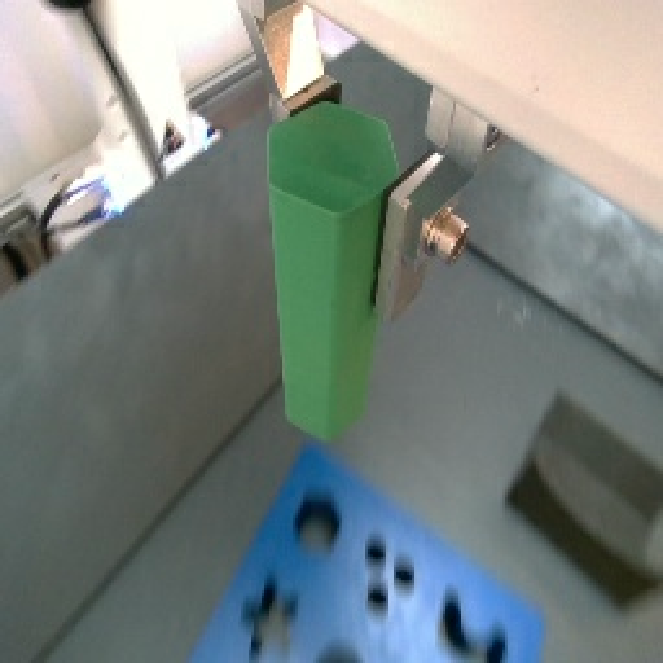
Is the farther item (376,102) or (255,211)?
(376,102)

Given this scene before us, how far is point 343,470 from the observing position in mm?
381

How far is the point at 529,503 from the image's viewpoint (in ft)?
1.274

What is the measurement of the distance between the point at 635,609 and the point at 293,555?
1.031ft

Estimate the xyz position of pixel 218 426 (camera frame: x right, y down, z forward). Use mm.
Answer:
(-114, 75, 441)

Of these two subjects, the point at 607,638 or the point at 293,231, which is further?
the point at 607,638

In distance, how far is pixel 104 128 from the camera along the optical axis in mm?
511

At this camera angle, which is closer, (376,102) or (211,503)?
(211,503)

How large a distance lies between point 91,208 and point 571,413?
0.640 metres

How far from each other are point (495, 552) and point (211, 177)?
16.05 inches

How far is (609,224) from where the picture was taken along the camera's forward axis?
1.631 feet

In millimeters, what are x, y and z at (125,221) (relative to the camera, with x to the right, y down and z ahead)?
(-190, -81, 386)

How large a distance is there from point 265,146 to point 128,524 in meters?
0.334

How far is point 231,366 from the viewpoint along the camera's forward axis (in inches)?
17.63

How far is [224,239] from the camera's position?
44.1 centimetres

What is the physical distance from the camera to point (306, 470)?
0.381m

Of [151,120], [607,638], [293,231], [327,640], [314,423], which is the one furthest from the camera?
[151,120]

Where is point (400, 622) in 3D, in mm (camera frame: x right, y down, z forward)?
(61, 172, 320)

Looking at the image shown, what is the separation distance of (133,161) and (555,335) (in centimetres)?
56.6

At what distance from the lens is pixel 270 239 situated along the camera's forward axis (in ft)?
1.552

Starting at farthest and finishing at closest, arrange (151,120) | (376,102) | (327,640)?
(376,102), (151,120), (327,640)

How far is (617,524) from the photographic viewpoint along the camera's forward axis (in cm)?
39.6

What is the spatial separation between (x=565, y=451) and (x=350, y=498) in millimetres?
244
